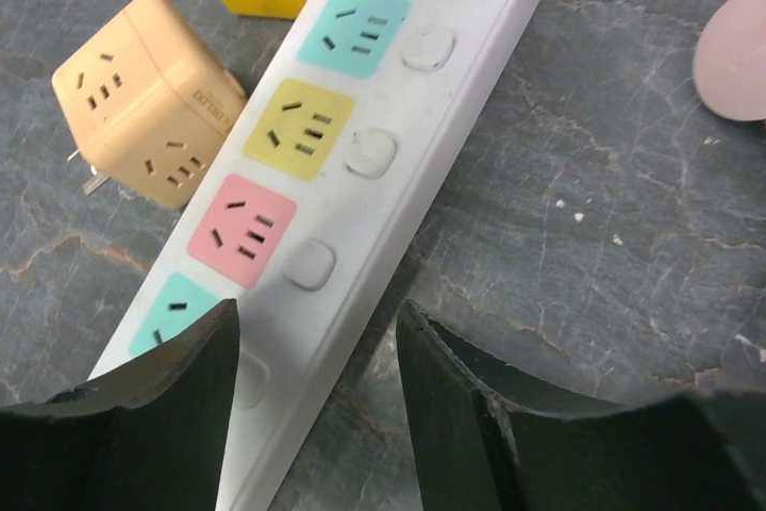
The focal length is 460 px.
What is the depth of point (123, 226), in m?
0.224
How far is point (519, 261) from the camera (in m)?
0.156
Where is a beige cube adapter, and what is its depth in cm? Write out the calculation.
Position in the image: (151, 96)
Opposite edges: (91, 163), (212, 54)
Size in the image = √((212 − 91)² + (163 − 54)²) = 163 px
Actual size ≈ 5.9 cm
Depth = focal length × actual size ÷ size in the image = 460 × 5.9 ÷ 163 = 16.7 cm
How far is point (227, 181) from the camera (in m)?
0.171
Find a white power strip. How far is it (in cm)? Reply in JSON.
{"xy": [293, 234], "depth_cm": 15.5}
